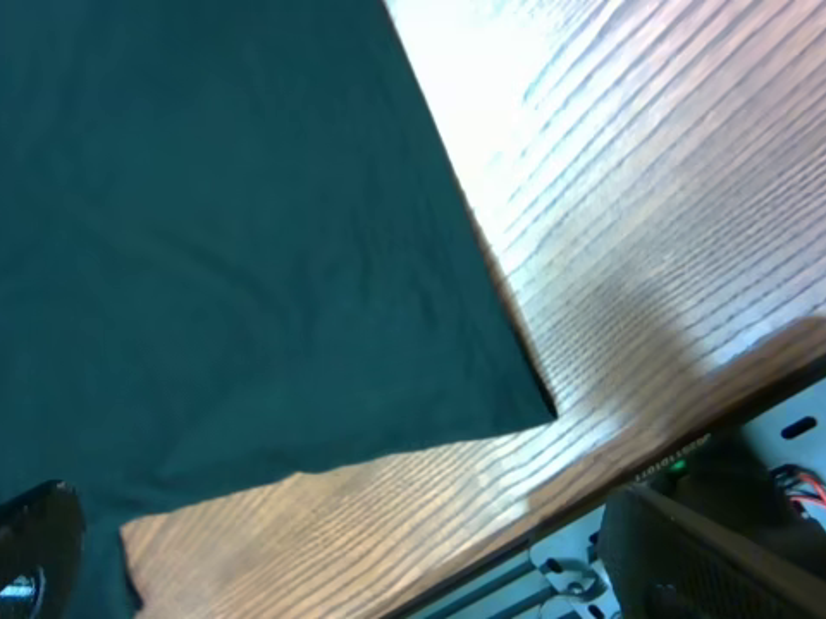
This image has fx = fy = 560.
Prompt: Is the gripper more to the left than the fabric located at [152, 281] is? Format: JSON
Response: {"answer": false}

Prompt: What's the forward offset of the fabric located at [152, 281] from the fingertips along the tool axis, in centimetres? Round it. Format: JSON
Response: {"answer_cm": 31}

